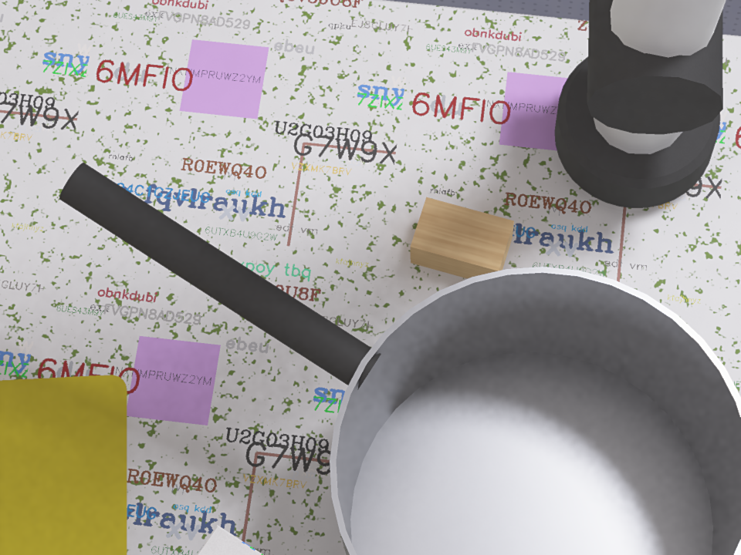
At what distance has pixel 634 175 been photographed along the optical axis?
1.094 metres

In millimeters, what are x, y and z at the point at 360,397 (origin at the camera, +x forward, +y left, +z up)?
(994, 5, -59)

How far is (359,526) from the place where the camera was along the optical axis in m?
1.060

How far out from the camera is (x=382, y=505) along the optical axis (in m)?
1.064

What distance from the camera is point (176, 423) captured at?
1087mm

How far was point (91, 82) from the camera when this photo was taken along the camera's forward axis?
1.161m

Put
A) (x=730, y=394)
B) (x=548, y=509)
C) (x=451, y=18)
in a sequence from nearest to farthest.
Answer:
(x=730, y=394) → (x=548, y=509) → (x=451, y=18)

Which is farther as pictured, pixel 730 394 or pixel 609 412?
pixel 609 412

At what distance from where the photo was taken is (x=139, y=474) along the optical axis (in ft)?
3.535

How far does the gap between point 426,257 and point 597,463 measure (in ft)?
0.472

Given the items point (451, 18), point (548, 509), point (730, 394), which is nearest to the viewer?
point (730, 394)

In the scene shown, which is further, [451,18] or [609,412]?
[451,18]

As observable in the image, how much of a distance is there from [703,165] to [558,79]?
10.2 cm

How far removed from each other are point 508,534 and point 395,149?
22.9cm

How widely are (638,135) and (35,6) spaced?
0.360m

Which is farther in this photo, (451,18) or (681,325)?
(451,18)

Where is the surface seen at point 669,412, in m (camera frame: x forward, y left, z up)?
(1.073, -0.157, -0.071)

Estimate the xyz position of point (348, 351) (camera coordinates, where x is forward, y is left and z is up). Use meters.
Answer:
(0.976, 0.011, -0.035)

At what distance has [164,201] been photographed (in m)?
1.133

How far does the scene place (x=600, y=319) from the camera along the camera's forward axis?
1.030 meters

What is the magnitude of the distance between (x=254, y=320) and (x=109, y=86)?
0.784 ft

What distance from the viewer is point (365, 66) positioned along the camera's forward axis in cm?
116.0

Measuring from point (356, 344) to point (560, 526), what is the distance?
16.3 centimetres
